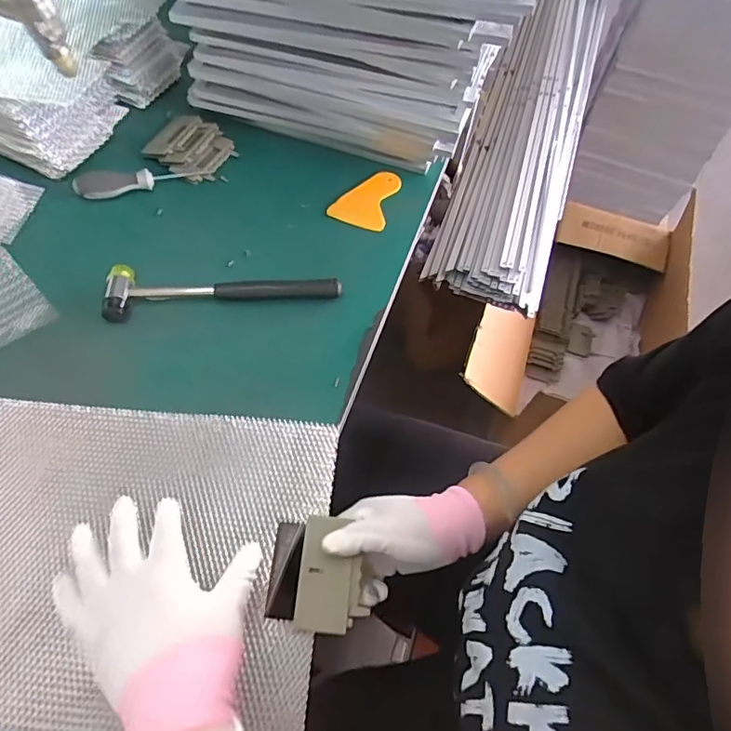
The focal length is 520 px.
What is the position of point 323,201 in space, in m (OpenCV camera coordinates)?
(-0.052, -0.201, 0.642)

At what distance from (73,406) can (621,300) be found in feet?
3.592

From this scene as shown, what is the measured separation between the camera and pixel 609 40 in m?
1.648

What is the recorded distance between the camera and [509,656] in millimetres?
285

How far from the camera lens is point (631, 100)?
1340 mm

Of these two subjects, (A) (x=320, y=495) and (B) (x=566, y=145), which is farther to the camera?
(B) (x=566, y=145)

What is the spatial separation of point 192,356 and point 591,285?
0.926 m

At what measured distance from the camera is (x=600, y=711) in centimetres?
23.5

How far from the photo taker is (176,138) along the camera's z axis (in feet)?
2.189

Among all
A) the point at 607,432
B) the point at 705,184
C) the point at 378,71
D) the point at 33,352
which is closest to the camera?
the point at 607,432

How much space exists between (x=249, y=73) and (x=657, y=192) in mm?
1308

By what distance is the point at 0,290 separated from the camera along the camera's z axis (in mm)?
539

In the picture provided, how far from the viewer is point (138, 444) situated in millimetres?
476

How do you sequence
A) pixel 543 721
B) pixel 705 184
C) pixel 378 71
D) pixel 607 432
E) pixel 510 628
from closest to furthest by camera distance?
pixel 543 721 → pixel 510 628 → pixel 607 432 → pixel 378 71 → pixel 705 184

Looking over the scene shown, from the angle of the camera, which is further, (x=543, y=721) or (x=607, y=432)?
(x=607, y=432)

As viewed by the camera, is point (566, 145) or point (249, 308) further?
point (566, 145)

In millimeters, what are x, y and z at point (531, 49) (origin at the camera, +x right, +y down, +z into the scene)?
(309, -588, 975)

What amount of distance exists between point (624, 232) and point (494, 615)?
1.047 metres

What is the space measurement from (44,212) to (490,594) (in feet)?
1.997

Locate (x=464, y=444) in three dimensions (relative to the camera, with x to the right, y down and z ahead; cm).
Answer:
(13.1, 10.4, 69.3)

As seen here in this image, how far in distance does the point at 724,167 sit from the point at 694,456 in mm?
1482

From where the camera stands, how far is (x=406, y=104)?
602 millimetres

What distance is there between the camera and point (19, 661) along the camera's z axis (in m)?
0.388
